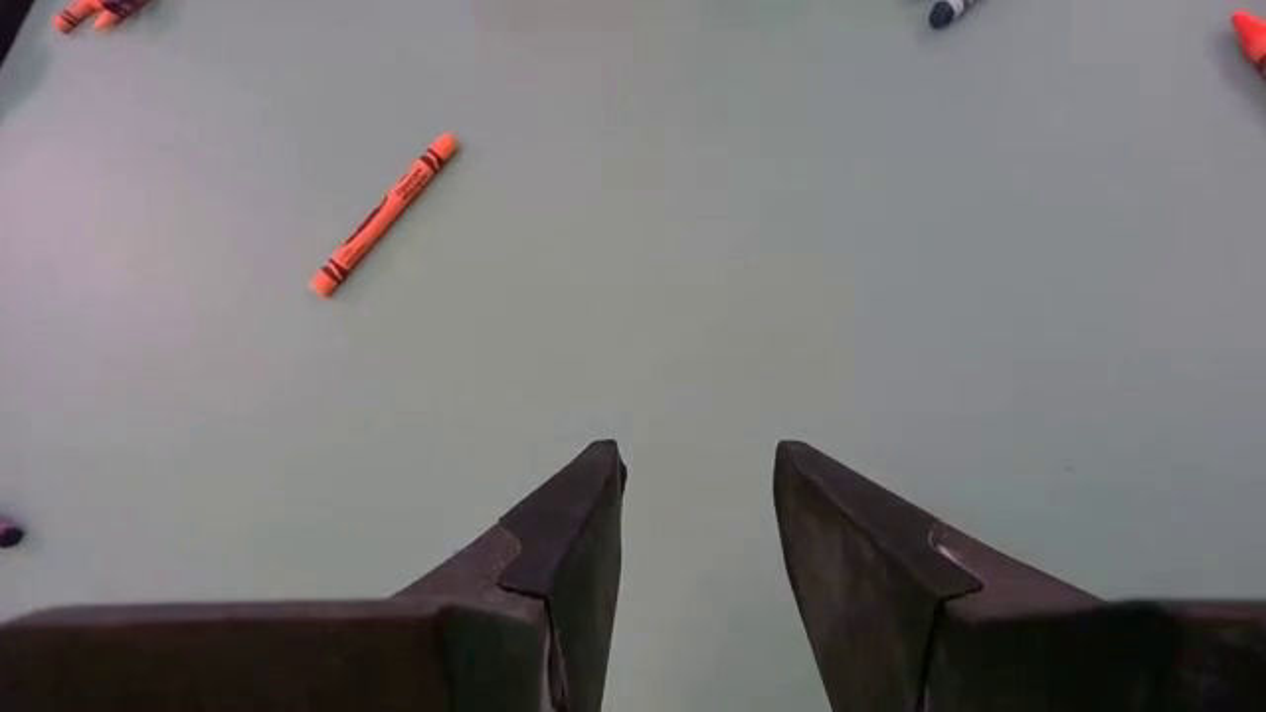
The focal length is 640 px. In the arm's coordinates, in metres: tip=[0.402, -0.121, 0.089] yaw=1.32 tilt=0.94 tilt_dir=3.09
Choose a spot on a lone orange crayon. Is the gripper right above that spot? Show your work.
Lone orange crayon: at (386, 212)
Spot straight below the gripper: (757, 588)
Offset right in the picture: about -0.133 m
Offset up in the picture: about 0.151 m
Picture right, in the arm's axes = (cos(yaw), sin(yaw)) = (cos(1.32), sin(1.32)) = (0.248, 0.969)
Picture up, in the arm's axes = (-sin(yaw), cos(yaw)) = (-0.969, 0.248)
Move = offset right * picture right + offset up * picture up = -0.133 * (0.248, 0.969) + 0.151 * (-0.969, 0.248) = (-0.179, -0.091) m
New position = tip + move = (0.402, -0.121) + (-0.179, -0.091) = (0.223, -0.212) m
Distance to move = sqrt((-0.179)^2 + (-0.091)^2) = 0.201 m
Lined up (within 0.02 m)? 0.201 >= 0.02, so no
